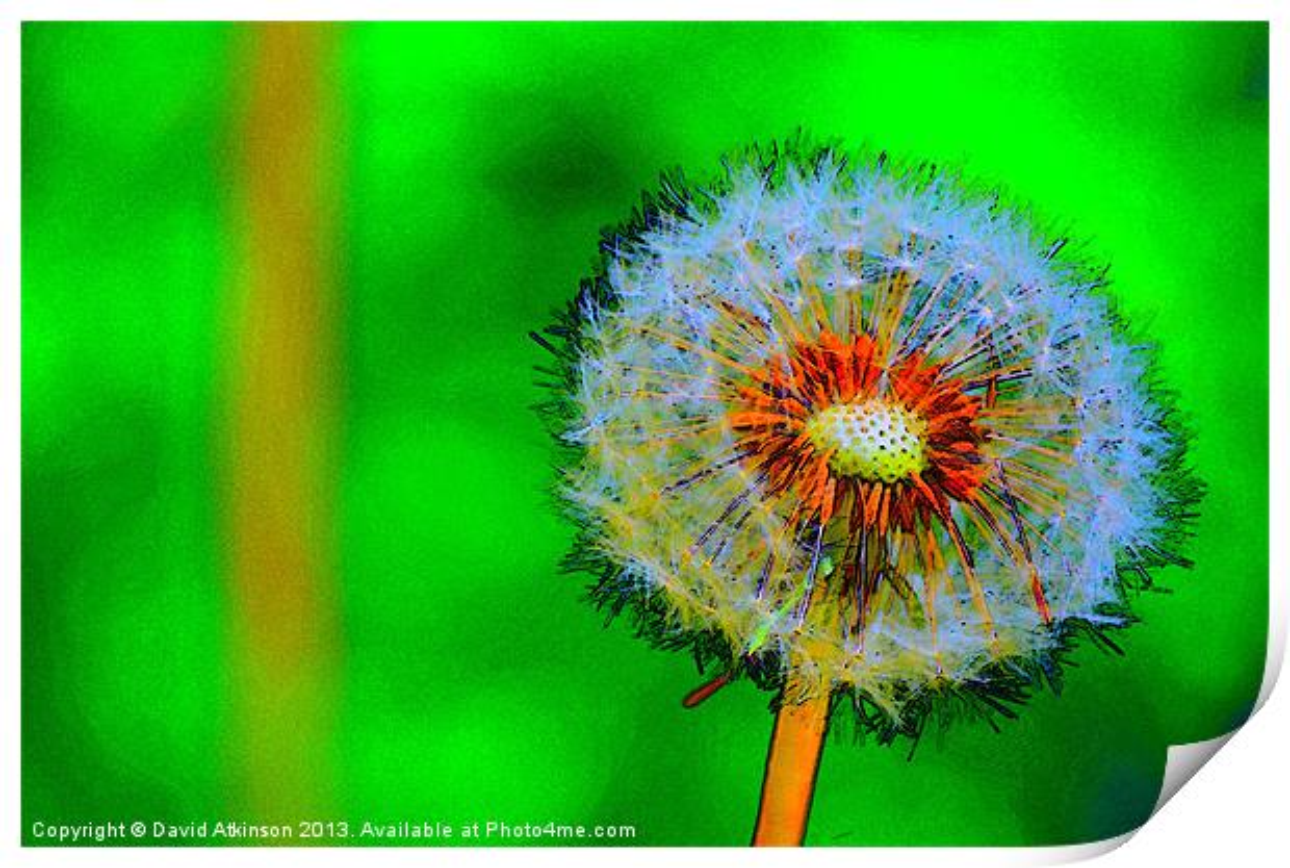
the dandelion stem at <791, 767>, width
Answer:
The dandelion stem at <791, 767>: about 4 millimetres.
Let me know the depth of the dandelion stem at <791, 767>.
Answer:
Its depth is about 114 millimetres.
